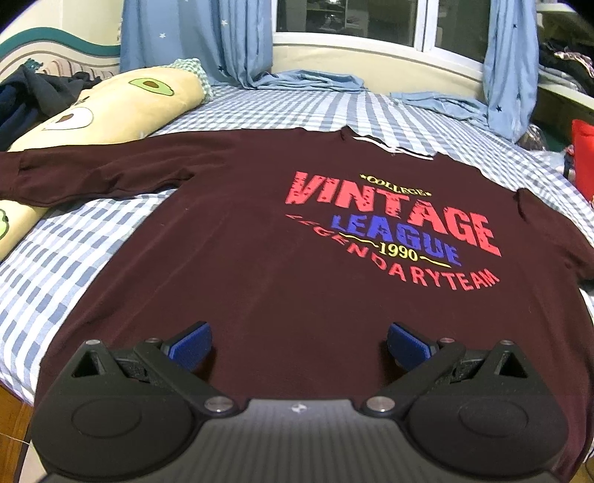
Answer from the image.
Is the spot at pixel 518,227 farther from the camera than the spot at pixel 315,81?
No.
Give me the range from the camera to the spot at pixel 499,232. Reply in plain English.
That's 30.8 centimetres.
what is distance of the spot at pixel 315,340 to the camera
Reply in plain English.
Somewhere near 17.2 centimetres.
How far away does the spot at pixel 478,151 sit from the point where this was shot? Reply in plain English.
Depth: 62.3 centimetres.
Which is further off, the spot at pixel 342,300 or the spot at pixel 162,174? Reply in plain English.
It's the spot at pixel 162,174.
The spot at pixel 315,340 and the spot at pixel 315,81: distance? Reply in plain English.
Roughly 130.8 centimetres in a straight line.
